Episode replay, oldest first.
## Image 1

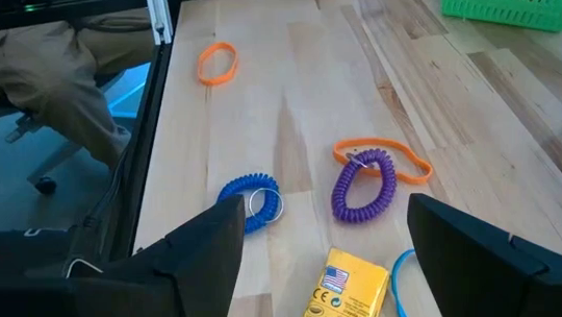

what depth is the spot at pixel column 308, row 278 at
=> I'd estimate 214mm.
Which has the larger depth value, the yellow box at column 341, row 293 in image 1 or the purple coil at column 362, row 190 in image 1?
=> The purple coil, by depth.
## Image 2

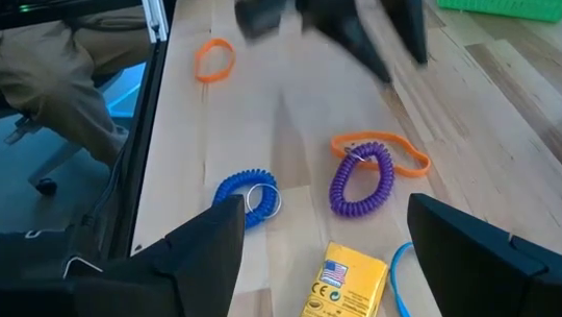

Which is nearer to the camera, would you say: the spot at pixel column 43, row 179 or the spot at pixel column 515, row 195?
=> That would be the spot at pixel column 515, row 195.
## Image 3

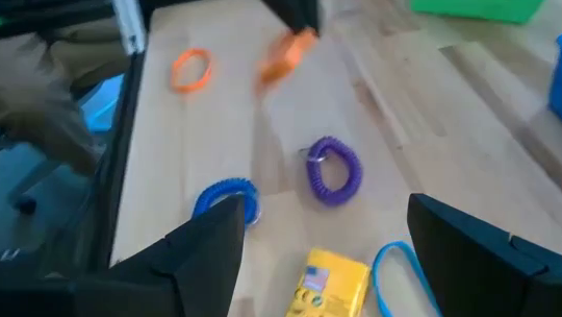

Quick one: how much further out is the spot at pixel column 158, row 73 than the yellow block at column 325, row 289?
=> 185mm farther.
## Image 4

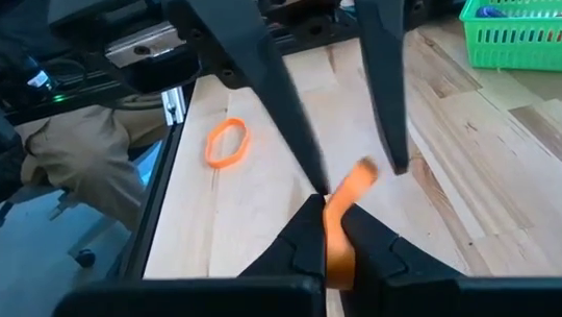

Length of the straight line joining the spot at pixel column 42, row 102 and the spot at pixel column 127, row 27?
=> approx 463mm
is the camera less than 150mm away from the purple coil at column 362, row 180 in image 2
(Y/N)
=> N.
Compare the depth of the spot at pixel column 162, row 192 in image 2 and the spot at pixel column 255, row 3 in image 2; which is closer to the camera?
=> That would be the spot at pixel column 255, row 3 in image 2.
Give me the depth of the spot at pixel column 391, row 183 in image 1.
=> It's roughly 237mm from the lens.
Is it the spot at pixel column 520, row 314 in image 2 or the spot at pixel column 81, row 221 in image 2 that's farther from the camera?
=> The spot at pixel column 81, row 221 in image 2 is the more distant one.
